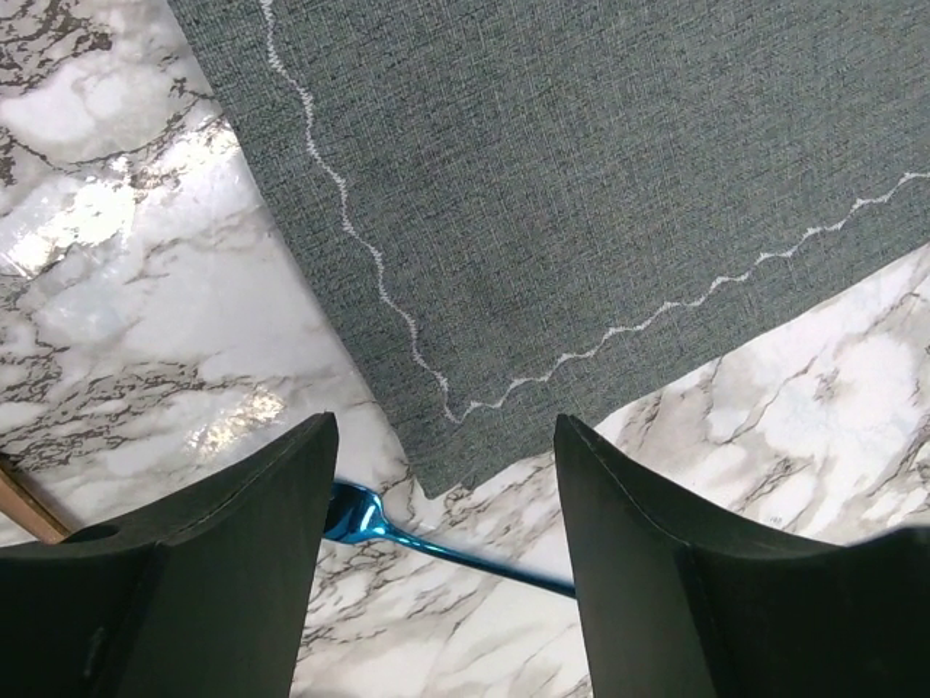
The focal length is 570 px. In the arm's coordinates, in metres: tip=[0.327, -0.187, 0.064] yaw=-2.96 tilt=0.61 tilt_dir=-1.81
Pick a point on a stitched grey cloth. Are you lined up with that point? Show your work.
Stitched grey cloth: at (544, 204)
Where the gripper would land, going straight down: (411, 368)
Offset right in the image ≈ 0.045 m
Offset up in the image ≈ 0.054 m
Image right, in the arm's axes = (cos(yaw), sin(yaw)) = (cos(-2.96), sin(-2.96)) = (-0.984, -0.181)
Image up, in the arm's axes = (-sin(yaw), cos(yaw)) = (0.181, -0.984)
Move = offset right × image right + offset up × image up = 0.045 × (-0.984, -0.181) + 0.054 × (0.181, -0.984) = (-0.035, -0.061) m
Goal = tip + move = (0.327, -0.187) + (-0.035, -0.061) = (0.292, -0.248) m
Length of the move = √((-0.035)² + (-0.061)²) = 0.070 m
Lined up (within 0.02 m)? 0.070 ≥ 0.02, so no
